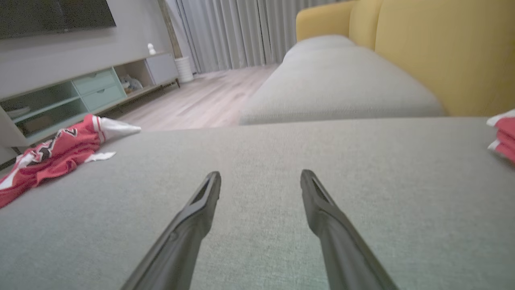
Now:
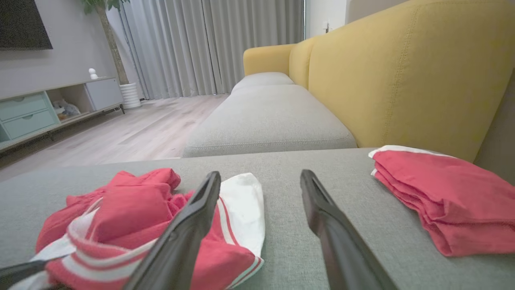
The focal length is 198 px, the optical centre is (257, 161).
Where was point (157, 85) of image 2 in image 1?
[208, 58]
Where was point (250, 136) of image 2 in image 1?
[311, 103]
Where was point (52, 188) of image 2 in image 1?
[126, 150]
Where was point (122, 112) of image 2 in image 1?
[178, 86]
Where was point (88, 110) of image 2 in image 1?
[149, 84]
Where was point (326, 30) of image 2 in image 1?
out of view
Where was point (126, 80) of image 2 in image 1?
[180, 54]
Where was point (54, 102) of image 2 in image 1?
[121, 78]
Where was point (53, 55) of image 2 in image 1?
[117, 33]
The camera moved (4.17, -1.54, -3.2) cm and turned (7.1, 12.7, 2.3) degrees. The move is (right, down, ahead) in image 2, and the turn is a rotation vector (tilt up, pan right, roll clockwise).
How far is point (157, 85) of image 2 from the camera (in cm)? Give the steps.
Same point in image 1: (208, 58)
Lens distortion: small
Without the rotation = (208, 58) rotated by (-7.1, -12.7, -2.3) degrees = (158, 83)
Parallax in y = 83 - 85 = -2 px, too small to triangulate
Depth by eye ≈ 361.3 cm
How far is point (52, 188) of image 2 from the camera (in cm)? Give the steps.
Same point in image 1: (126, 150)
Lens distortion: too large to triangulate
Depth by eye ≈ 36.4 cm
